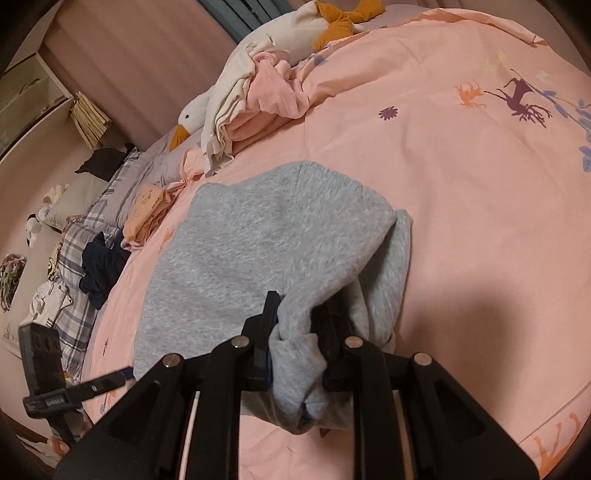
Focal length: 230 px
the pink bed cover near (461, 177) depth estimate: 14.4 centimeters.
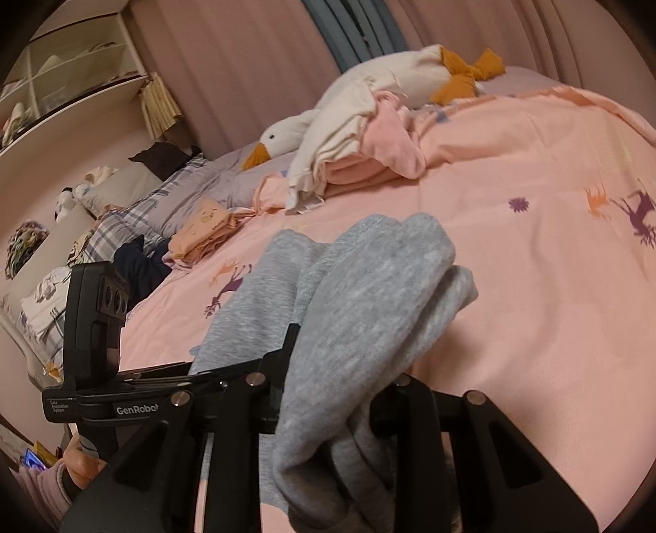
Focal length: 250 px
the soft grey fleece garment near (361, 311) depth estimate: 8.0 centimeters.
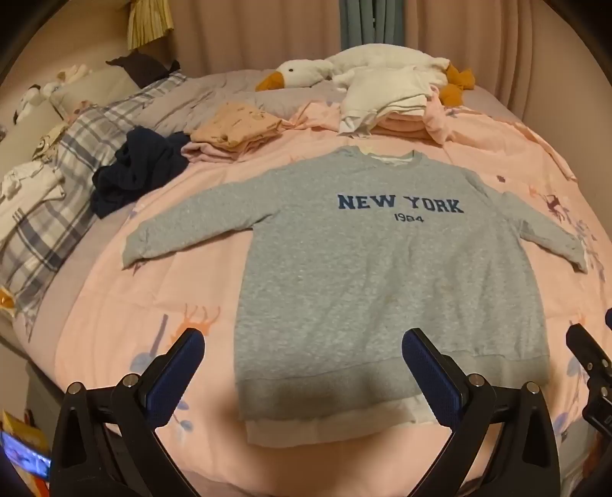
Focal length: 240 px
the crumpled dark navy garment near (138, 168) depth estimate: 39.8 centimeters.
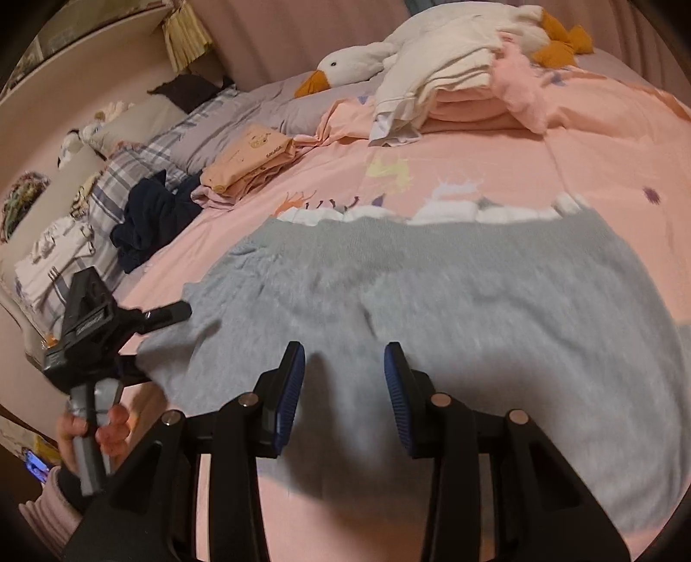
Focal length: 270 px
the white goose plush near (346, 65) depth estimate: 57.0 centimeters.
